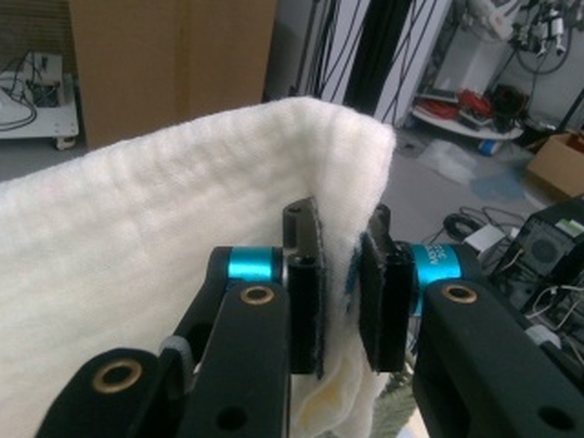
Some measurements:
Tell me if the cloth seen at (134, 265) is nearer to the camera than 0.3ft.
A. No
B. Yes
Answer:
A
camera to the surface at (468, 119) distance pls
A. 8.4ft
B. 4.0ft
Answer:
A
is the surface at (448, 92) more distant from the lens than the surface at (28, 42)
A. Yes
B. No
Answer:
A
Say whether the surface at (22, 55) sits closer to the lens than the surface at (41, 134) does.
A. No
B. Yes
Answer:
A
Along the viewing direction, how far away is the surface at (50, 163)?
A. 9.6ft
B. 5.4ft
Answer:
B
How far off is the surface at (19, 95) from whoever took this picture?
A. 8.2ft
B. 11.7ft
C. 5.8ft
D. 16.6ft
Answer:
C
